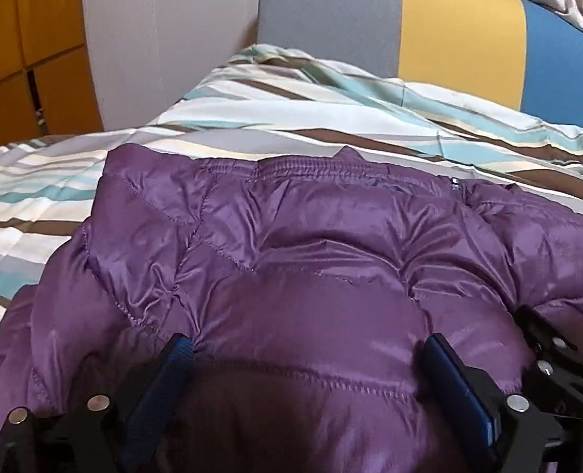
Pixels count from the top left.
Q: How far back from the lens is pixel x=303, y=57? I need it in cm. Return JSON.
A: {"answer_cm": 72.3}
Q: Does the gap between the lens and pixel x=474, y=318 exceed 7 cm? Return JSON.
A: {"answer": true}
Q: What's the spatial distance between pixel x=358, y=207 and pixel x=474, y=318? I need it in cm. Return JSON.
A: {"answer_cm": 8.2}
